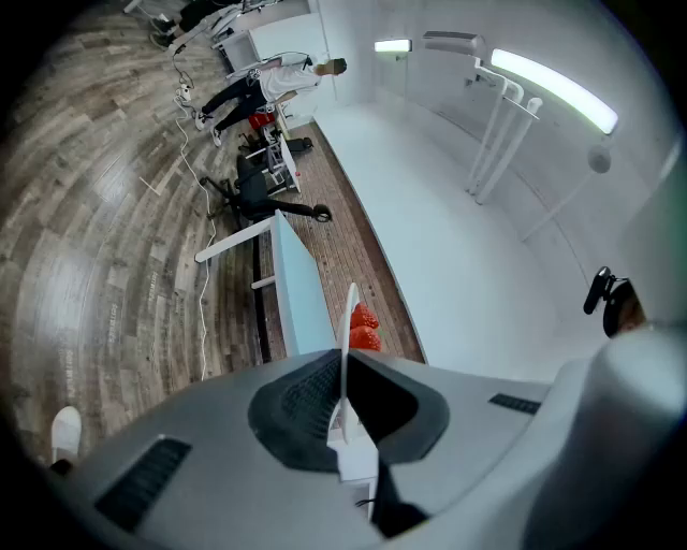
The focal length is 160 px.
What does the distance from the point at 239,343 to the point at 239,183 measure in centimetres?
133.7

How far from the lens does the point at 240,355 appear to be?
1.108 metres

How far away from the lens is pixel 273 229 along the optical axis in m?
0.885

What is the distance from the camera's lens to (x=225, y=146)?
155.2 centimetres

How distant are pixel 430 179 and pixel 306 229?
1655 millimetres

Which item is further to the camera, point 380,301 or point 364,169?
point 364,169

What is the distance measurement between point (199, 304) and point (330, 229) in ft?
4.657

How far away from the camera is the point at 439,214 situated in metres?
1.529

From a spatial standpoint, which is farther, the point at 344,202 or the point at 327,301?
the point at 344,202

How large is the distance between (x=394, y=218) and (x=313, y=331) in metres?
1.317

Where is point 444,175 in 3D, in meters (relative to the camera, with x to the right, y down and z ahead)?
(1.315, -1.256, 1.726)

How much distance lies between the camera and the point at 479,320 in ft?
3.665

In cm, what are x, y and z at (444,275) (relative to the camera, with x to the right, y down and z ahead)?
(89.5, 3.1, 130.0)

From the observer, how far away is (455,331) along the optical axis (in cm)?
112.0

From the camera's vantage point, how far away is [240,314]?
4.232 ft

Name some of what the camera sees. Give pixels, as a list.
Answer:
- strawberries (364, 328)

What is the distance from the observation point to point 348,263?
1.602 meters

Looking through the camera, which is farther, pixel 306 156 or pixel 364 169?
pixel 306 156
